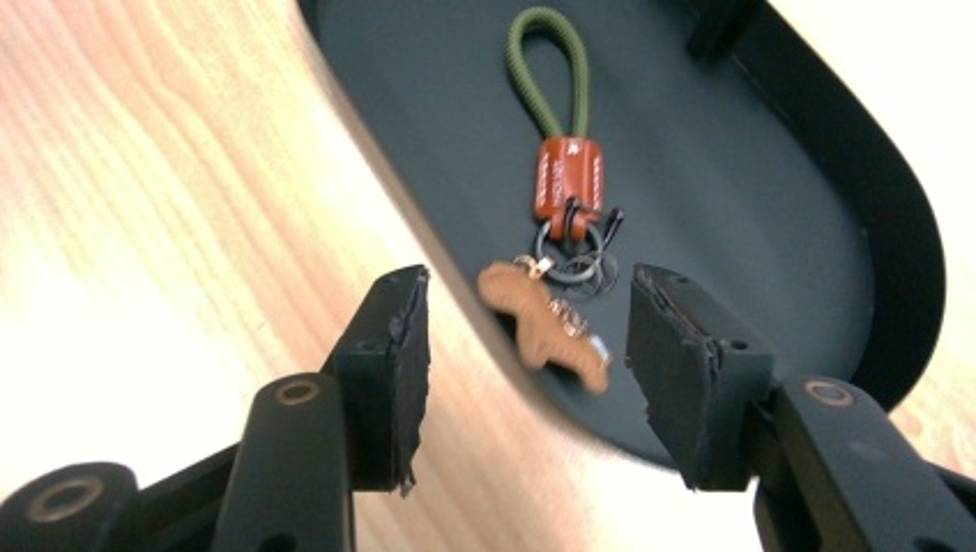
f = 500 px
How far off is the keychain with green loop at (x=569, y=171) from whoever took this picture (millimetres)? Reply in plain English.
Measured from the camera, the keychain with green loop at (x=569, y=171) is 197 millimeters away.

